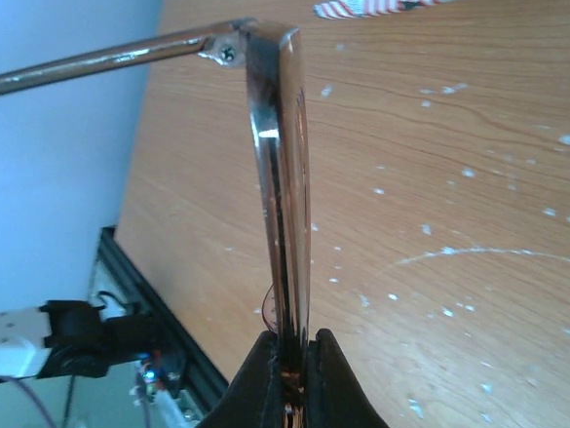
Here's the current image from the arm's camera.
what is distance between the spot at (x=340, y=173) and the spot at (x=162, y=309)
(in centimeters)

35.4 cm.

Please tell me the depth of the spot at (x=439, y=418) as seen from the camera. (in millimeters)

247 mm.

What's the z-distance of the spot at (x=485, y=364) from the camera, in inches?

9.0 in.

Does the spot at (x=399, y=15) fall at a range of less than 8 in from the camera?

No.

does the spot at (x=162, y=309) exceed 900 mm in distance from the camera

No.

